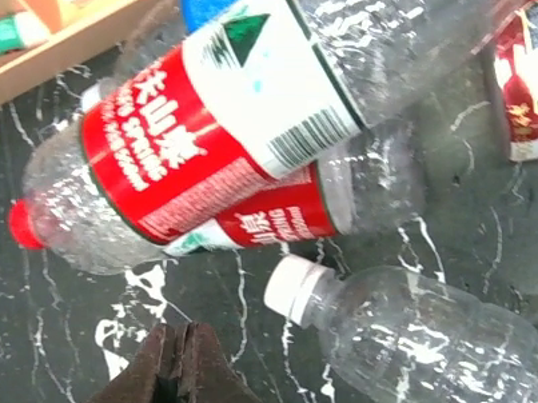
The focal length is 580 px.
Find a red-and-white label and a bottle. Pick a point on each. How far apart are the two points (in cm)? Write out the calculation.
Red-and-white label: at (235, 110), depth ≈ 19.0 cm
Bottle: at (337, 42), depth ≈ 17.1 cm
Gap across the image ≈ 3.3 cm
Depth gap = 19.0 - 17.1 = 1.9 cm
Total distance = √(gap across the image² + depth gap²) = √(3.3² + 1.9²) = 3.8 cm
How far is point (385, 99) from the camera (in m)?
0.180
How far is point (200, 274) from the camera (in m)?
0.344
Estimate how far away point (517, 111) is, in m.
0.203
